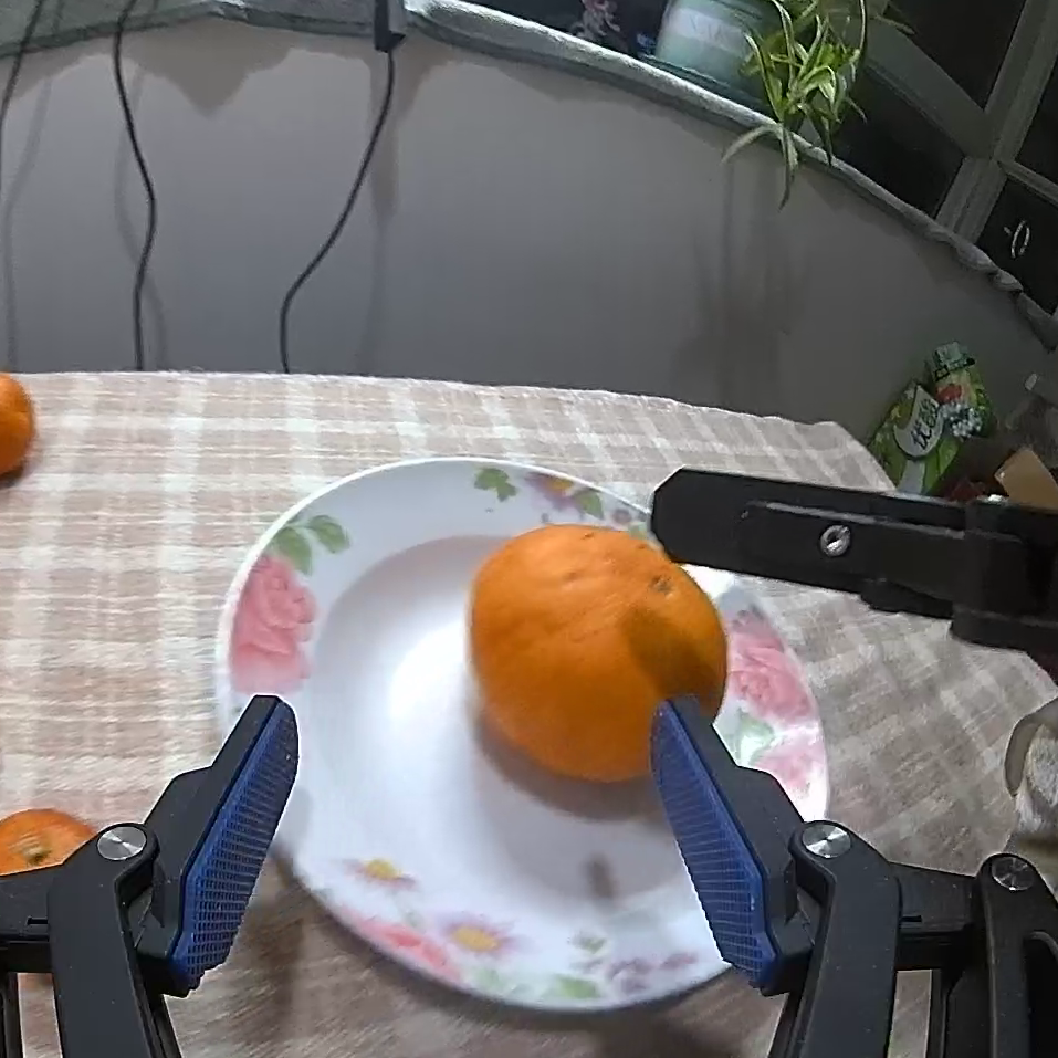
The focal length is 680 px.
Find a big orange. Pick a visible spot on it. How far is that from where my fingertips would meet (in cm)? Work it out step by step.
Where the fingertips would meet: pixel (472, 707), depth ~ 13.1 cm
Big orange: pixel (588, 627), depth ~ 15.4 cm
Forward = object depth - fingertip depth = 15.4 - 13.1 = 2.3 cm
Right of the fingertips ~ 2.7 cm
Down from the fingertips ~ -1.2 cm
Total distance = sqrt(forward**2 + right**2 + down**2) = sqrt(2.3**2 + 2.7**2 + (-1.2)**2) = 3.7 cm
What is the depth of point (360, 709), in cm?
18.1
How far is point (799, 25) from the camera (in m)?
0.358
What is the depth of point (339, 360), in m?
0.516
